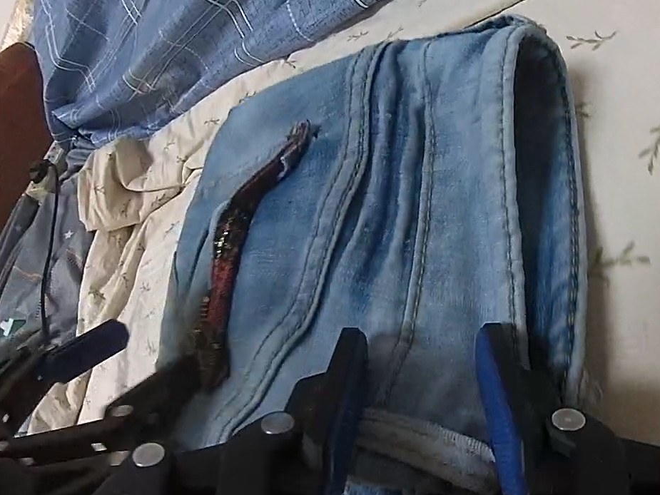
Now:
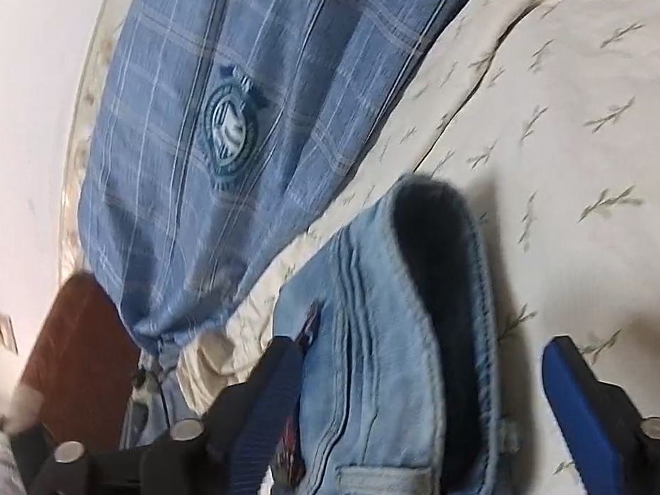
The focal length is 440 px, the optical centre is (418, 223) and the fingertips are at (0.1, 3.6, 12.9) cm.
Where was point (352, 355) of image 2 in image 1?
[355, 221]
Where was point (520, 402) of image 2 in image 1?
[600, 364]
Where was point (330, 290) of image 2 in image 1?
[338, 120]
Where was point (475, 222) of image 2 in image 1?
[571, 107]
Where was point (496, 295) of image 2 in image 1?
[586, 211]
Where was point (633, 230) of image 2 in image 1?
out of view
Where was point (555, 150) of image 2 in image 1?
out of view
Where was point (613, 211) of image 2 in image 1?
out of view
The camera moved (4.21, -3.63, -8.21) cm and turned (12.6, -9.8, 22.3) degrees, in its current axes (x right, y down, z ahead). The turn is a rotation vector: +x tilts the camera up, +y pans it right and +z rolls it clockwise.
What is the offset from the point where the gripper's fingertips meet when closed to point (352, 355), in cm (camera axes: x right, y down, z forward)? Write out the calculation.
Same point in image 1: (355, 221)
Lens distortion: small
Corrected for the turn = (355, 221) rotated by (-12.6, 9.8, -22.3) degrees = (451, 327)
Shift in x = 451 − 352 = 99 px
Pixels from centre = 451 − 418 = 33 px
Depth = (focal length × move right − pixels from centre × move ahead) / shift = (440 × 4.21 − 33 × (-8.21)) / 99 = (1852.4 − (-270.93)) / 99 = 2123.33 / 99 = 21.4 cm
Right of the camera ≈ -3.3 cm
Down from the camera ≈ 6.7 cm
From the fingertips = (right, down, depth) − fingertips = (-3.3, 6.7, 21.4) − (0.1, 3.6, 12.9) = (-3.4, 3.1, 8.5) cm
Between the fingers? no
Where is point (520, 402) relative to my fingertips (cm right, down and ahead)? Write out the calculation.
Same point in image 1: (600, 364)
Lens distortion: noticeable, but triangulation still works here
Corrected for the turn = (600, 364) rotated by (-12.6, 9.8, -22.3) degrees = (787, 384)
Shift in x = 787 − 520 = 267 px
Pixels from centre = 787 − 418 = 369 px
Depth = (focal length × move right − pixels from centre × move ahead) / shift = (440 × 4.21 − 369 × (-8.21)) / 267 = (1852.4 − (-3029.49)) / 267 = 4881.89 / 267 = 18.3 cm
Right of the camera ≈ 4.6 cm
Down from the camera ≈ 8.1 cm
From the fingertips = (right, down, depth) − fingertips = (4.6, 8.1, 18.3) − (0.1, 3.6, 12.9) = (4.5, 4.5, 5.4) cm
Between the fingers? no
